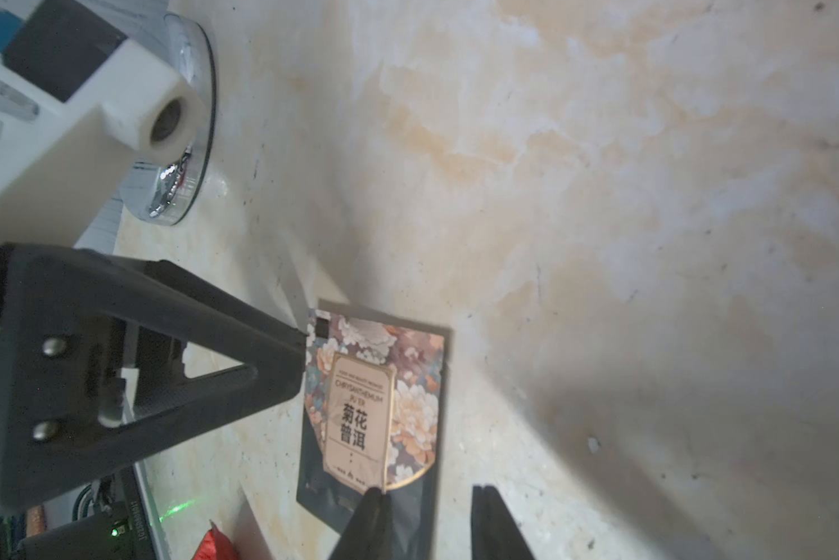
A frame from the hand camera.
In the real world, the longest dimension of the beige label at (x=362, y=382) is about 0.052 m.
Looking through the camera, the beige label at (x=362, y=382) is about 0.162 m away.
